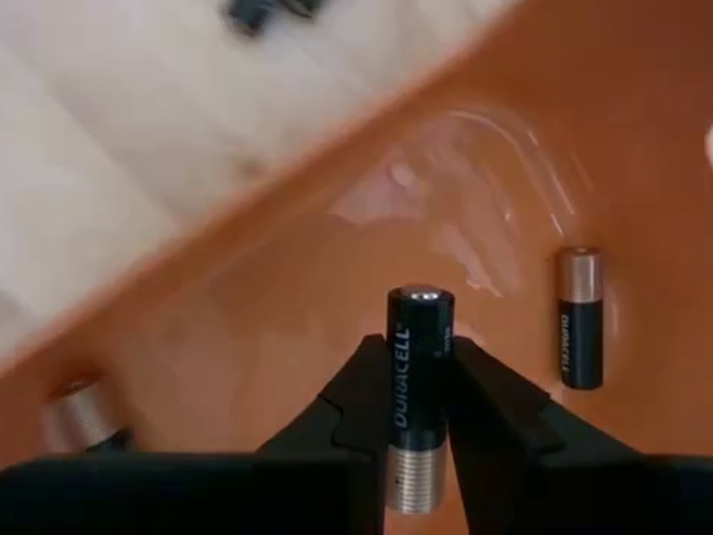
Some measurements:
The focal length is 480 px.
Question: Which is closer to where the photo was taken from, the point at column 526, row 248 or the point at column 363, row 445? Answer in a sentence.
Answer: It's the point at column 363, row 445.

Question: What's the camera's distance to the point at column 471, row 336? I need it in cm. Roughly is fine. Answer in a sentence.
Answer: I'd estimate 17 cm.

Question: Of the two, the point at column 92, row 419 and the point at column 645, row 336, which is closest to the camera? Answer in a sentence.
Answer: The point at column 92, row 419 sits closer.

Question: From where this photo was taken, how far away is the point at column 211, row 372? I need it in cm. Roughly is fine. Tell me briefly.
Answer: About 15 cm.

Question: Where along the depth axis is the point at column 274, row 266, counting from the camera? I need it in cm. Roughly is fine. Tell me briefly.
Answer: Maybe 15 cm.

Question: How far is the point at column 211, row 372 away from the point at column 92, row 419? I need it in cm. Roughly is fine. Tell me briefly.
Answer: About 3 cm.

